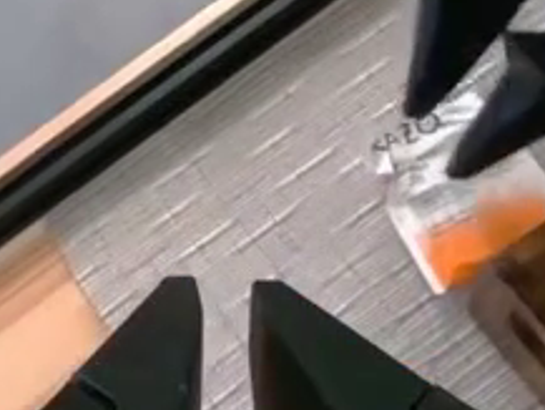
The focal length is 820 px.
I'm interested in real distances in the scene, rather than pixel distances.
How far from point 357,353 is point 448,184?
0.905 ft

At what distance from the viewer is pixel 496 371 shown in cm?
31.8

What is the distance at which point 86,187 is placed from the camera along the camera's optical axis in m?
0.382

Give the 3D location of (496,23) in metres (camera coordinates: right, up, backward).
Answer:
(0.080, 0.066, -0.306)

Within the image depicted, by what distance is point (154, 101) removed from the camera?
14.86 inches

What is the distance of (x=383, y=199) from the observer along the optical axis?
355 millimetres

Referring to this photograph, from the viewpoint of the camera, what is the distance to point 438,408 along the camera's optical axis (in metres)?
0.074

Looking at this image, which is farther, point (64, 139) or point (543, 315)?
point (64, 139)

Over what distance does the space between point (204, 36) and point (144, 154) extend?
0.063m

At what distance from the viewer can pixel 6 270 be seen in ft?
1.214

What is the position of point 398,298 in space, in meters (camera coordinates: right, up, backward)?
(0.049, -0.037, -0.335)

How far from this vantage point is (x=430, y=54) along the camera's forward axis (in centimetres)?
31.1

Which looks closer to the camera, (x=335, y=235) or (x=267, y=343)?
(x=267, y=343)

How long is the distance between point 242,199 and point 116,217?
59mm

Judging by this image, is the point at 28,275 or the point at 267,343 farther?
the point at 28,275

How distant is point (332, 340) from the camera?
8.8 centimetres

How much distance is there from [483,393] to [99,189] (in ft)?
0.617

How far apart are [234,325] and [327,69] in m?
0.130

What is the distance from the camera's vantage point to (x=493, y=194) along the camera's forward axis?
347mm

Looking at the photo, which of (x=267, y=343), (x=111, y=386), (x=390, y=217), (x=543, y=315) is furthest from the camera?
(x=390, y=217)

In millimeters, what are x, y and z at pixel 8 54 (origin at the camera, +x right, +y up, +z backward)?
(-527, 301, -1564)

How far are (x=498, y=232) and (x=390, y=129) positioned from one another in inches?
2.56

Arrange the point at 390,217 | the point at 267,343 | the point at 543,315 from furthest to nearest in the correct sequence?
the point at 390,217 → the point at 543,315 → the point at 267,343
